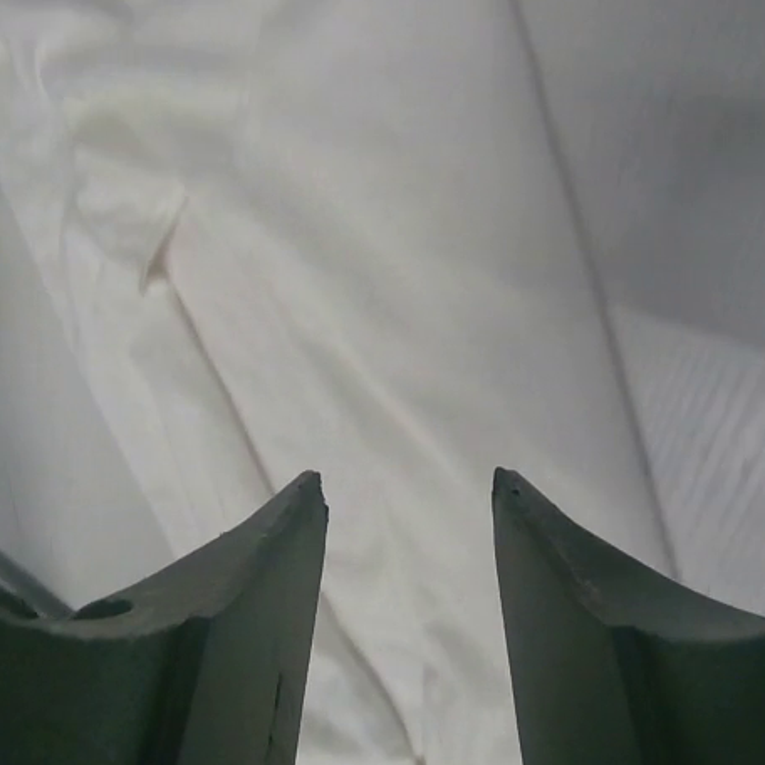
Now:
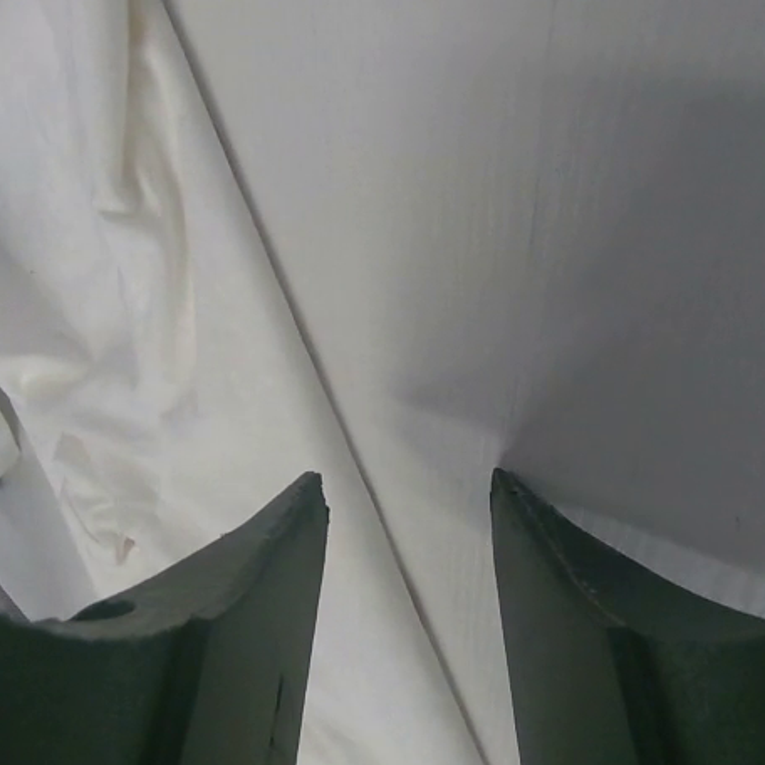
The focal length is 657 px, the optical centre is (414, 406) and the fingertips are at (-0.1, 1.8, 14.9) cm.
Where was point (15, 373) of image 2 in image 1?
[32, 37]
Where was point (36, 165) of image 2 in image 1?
out of view
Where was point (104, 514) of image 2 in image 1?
[130, 229]
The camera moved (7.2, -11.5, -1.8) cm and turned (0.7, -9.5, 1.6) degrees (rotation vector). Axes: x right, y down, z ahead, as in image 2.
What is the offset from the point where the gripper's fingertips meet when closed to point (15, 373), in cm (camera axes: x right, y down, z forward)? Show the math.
In image 1: (32, 37)
Lens distortion: small
Corrected for the turn = (32, 37) rotated by (-0.7, 9.5, -1.6) degrees = (159, 84)
Disparity in y = 84 - 373 = -289 px
Pixels from centre = 84 - 406 = -322 px
Depth = (focal length × move down - pixels from centre × move ahead) / disparity = (657 × (-11.5) - (-322) × (-1.8)) / (-289) = (-7555.5 - 579.6) / (-289) = -8135.1 / (-289) = 28.1 cm
Right of the camera ≈ -17.2 cm
Down from the camera ≈ -1.4 cm
Offset = (right, down, depth) - fingertips = (-17.2, -1.4, 28.1) - (-0.1, 1.8, 14.9) = (-17.1, -3.2, 13.2) cm
Would closing now pinch that exact spot? no
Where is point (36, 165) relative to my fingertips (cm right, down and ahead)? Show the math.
In image 1: out of view, so can't triangulate
Depth by eye ≈ 25.0 cm
Right of the camera ≈ -14.6 cm
Down from the camera ≈ -9.3 cm
Offset = (right, down, depth) - fingertips = (-14.6, -9.3, 25.0) - (-0.1, 1.8, 14.9) = (-14.5, -11.1, 10.1) cm
Would closing now pinch that exact spot? no
